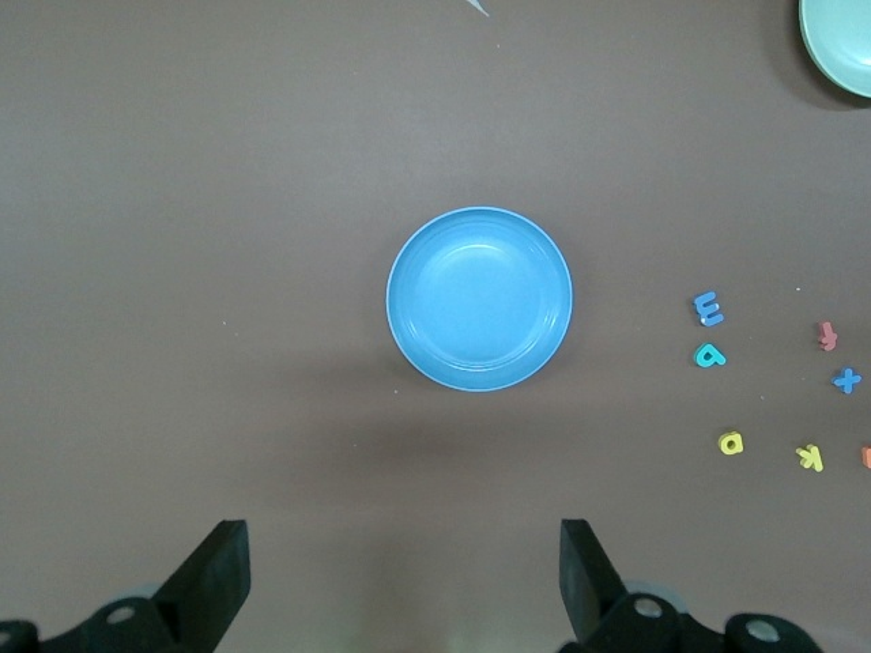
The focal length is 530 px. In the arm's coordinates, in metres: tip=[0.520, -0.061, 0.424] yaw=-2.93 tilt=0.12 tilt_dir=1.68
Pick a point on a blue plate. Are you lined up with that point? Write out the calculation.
Blue plate: at (479, 285)
Going straight down, the gripper lands at: (434, 308)
Offset right in the image: about 0.049 m
Offset up in the image: about 0.025 m
Image right, in the arm's axes = (cos(yaw), sin(yaw)) = (cos(-2.93), sin(-2.93)) = (-0.978, -0.210)
Image up, in the arm's axes = (-sin(yaw), cos(yaw)) = (0.210, -0.978)
Move = offset right * image right + offset up * image up = 0.049 * (-0.978, -0.210) + 0.025 * (0.210, -0.978) = (-0.043, -0.035) m
Target = tip + move = (0.520, -0.061) + (-0.043, -0.035) = (0.477, -0.096) m
Length of the move = sqrt((-0.043)^2 + (-0.035)^2) = 0.055 m
Lined up (within 0.02 m)? 0.055 >= 0.02, so no
